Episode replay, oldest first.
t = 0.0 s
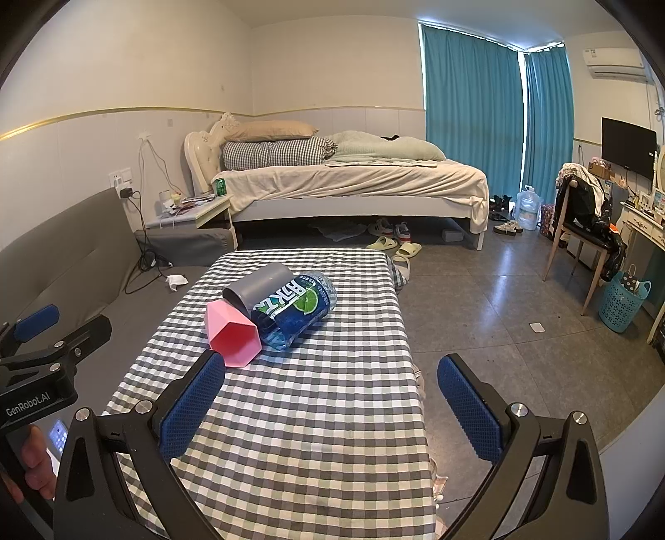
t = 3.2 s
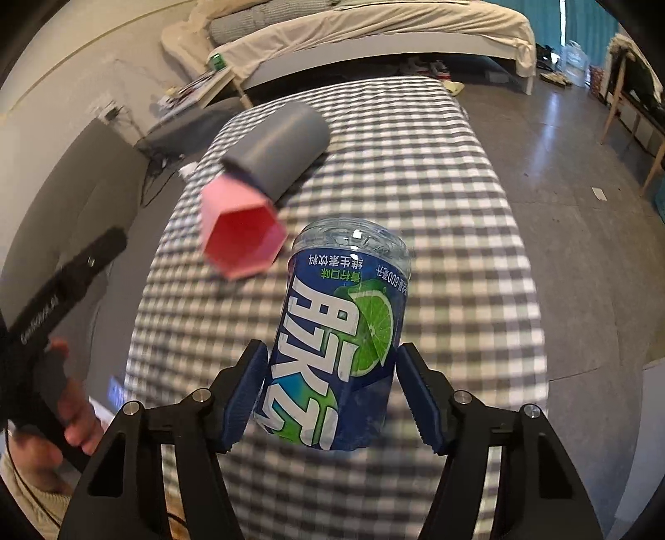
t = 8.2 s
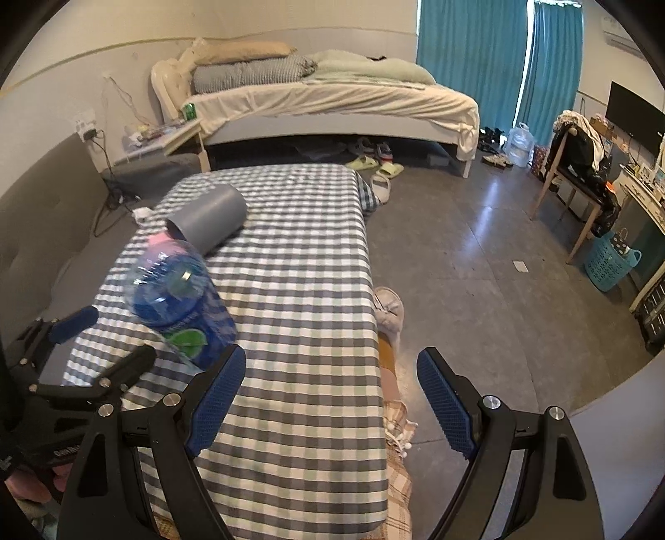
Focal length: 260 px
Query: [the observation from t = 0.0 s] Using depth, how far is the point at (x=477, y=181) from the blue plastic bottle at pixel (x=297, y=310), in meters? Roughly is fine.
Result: Roughly 1.7 m in a straight line.
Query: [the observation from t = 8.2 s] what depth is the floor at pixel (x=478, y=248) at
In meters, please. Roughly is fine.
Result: About 1.1 m from the camera.
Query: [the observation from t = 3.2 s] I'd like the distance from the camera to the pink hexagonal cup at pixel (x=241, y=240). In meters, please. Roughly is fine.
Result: Roughly 0.2 m.
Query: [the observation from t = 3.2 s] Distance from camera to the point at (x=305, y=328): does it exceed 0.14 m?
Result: No.
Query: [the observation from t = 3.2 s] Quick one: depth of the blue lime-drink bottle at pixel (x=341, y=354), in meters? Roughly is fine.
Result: Maybe 0.1 m.
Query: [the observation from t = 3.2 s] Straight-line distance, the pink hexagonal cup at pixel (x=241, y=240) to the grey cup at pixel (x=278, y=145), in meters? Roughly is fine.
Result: Straight line: 0.1 m.
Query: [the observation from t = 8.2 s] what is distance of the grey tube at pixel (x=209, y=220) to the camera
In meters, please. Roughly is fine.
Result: 0.3 m, roughly.
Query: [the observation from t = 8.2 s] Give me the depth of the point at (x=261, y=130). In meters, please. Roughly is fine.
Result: 1.4 m.
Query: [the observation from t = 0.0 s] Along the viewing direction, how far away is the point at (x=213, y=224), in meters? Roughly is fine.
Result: Maybe 1.5 m.
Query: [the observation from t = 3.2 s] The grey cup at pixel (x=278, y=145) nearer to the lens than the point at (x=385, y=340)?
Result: No.
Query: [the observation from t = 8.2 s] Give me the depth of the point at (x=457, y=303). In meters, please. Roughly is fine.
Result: I'd estimate 0.9 m.
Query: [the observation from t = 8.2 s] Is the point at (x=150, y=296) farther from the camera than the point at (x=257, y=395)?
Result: No.
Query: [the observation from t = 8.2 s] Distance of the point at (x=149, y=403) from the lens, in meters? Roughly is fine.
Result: About 0.2 m from the camera.
